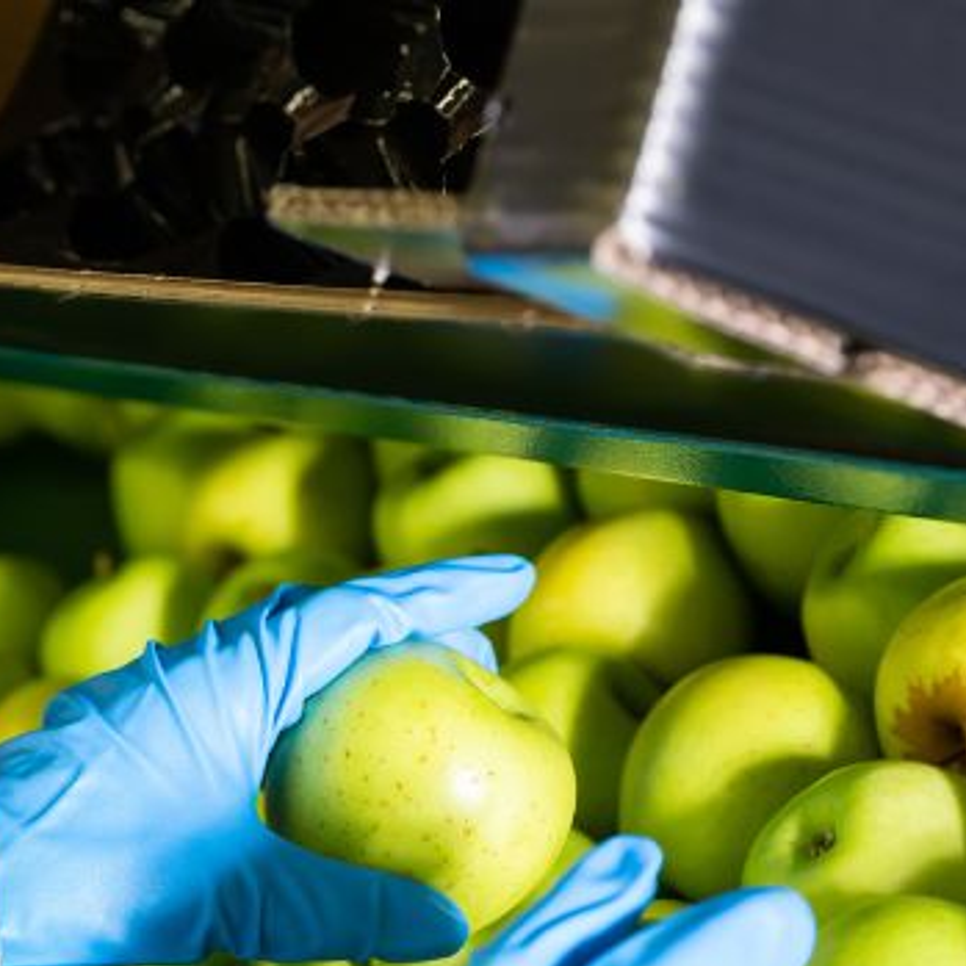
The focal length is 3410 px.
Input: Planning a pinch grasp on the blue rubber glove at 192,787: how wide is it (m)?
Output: Something like 0.090 meters.
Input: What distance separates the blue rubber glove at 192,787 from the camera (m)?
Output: Roughly 0.875 meters.
